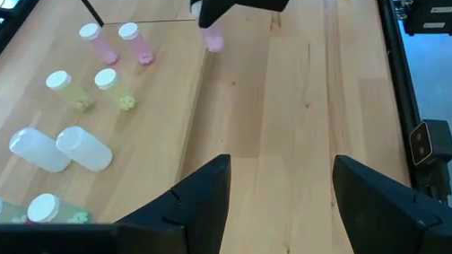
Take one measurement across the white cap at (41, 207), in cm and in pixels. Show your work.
Physical span: about 2.8 cm
Endpoints: (28, 207), (58, 207)
Apparent span = 58 - 28 = 30 px
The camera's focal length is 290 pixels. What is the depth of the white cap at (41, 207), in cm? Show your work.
Depth = focal length * physical span / apparent span = 290 * 2.8 / 30 = 27.1 cm
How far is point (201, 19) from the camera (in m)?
0.329
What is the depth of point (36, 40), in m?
0.570
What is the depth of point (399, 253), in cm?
6.5
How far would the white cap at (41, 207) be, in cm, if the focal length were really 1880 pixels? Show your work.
Depth = focal length * physical span / apparent span = 1880 * 2.8 / 30 = 175.5 cm
